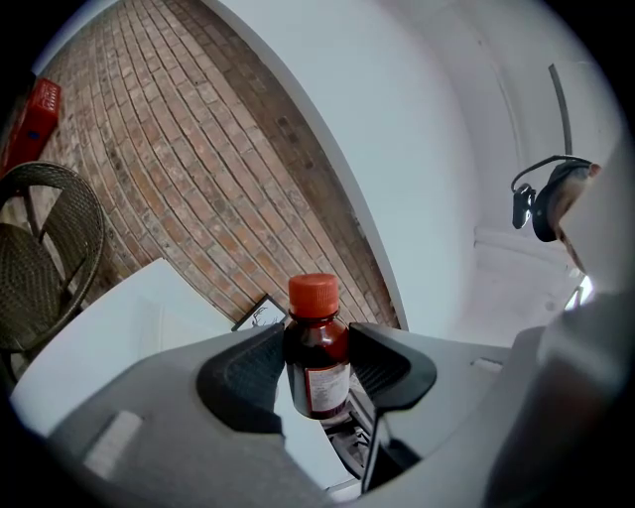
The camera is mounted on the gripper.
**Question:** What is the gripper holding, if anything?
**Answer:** A small dark bottle with a red-orange cap

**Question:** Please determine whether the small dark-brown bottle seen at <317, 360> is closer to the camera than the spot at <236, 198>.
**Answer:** Yep

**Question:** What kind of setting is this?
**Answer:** Indoors, with a brick wall and white surfaces

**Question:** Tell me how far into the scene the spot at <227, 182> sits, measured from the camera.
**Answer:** 0.434 metres

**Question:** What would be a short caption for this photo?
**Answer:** Gripper holding a capped bottle in a brick-walled room

